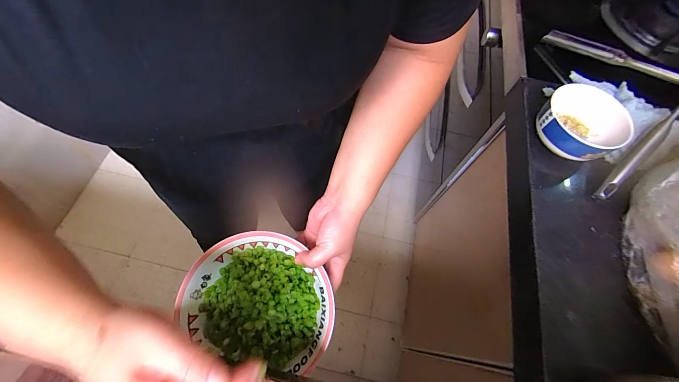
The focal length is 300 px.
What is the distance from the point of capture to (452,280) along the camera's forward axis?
1132 mm

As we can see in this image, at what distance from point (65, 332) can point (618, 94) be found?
69.5 cm

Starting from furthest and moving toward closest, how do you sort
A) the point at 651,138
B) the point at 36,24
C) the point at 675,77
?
the point at 675,77
the point at 651,138
the point at 36,24

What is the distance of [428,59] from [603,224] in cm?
32.3

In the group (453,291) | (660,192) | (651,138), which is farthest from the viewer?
(453,291)

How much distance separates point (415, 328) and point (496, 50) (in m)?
1.026

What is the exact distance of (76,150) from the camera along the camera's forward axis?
1245mm

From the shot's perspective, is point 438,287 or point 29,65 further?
point 438,287

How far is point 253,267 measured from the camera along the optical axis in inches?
14.72

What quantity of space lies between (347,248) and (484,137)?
1.555ft

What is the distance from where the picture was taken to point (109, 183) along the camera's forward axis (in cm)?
122.2

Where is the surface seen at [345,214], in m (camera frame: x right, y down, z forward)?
(0.007, 0.028, 0.347)

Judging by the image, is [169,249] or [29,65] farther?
[169,249]

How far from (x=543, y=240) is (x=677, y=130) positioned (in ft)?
0.758

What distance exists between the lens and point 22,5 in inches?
5.46

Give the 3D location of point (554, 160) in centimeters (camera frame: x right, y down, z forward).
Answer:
(31.6, -4.6, 43.6)

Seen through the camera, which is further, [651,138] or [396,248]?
[396,248]

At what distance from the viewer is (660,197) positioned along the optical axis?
0.344 m

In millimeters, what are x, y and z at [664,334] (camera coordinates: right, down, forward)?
(342, 151, 312)

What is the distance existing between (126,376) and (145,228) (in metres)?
1.193

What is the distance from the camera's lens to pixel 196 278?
35.9 cm

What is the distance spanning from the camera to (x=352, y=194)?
0.345 m

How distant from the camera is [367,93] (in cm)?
33.7
